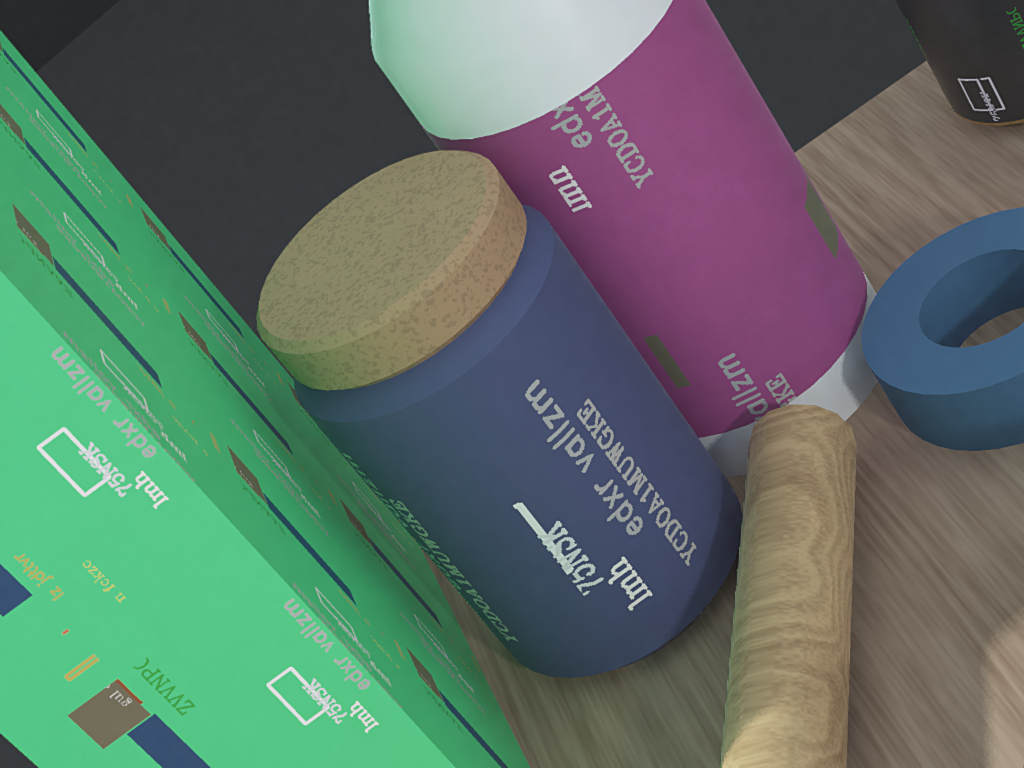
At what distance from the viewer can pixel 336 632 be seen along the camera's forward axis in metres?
0.341

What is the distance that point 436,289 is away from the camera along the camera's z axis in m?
0.387

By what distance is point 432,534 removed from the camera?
1.397 ft

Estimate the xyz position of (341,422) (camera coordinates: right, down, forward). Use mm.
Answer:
(-36, 8, 406)

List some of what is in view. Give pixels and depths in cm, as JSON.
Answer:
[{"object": "jar", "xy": [502, 414], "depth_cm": 40.1}]

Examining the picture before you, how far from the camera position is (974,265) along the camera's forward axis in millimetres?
460

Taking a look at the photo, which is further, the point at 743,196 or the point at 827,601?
the point at 743,196

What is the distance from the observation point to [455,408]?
397mm

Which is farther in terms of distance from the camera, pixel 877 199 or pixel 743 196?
pixel 877 199

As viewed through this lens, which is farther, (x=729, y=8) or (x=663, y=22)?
(x=729, y=8)

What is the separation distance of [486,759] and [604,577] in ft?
0.174

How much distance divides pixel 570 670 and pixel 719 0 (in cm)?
166.6

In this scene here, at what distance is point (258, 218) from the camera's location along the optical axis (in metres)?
2.262

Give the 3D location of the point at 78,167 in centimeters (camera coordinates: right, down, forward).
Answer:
(-9.5, -4.8, 42.5)

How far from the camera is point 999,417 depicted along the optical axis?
43.0cm

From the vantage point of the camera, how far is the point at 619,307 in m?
0.447

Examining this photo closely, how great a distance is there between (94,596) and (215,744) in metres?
0.039

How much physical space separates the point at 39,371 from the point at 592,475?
14.9cm
